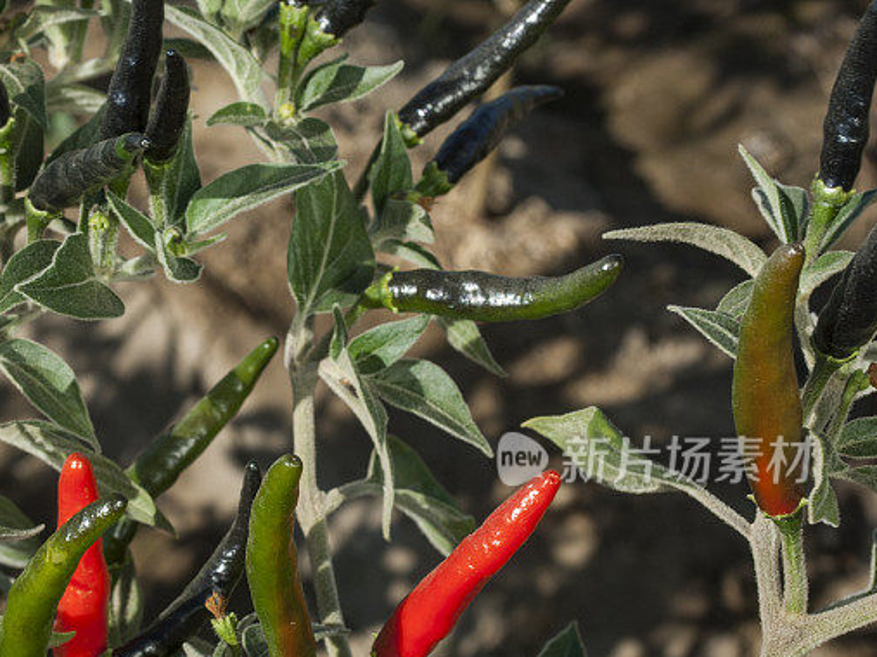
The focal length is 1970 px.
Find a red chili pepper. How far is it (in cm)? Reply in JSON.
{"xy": [82, 586], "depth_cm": 51.0}
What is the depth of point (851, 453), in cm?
49.3
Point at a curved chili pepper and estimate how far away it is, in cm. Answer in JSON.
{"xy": [770, 382], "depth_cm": 44.8}
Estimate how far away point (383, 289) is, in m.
0.529
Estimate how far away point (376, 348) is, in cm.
53.2
